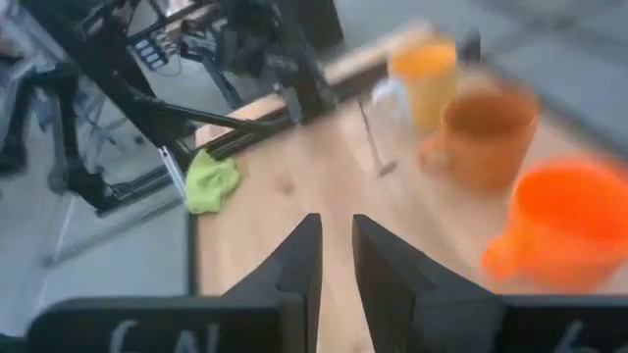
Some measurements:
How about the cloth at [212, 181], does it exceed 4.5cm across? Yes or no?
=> Yes
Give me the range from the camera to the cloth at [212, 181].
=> Roughly 73.1cm.
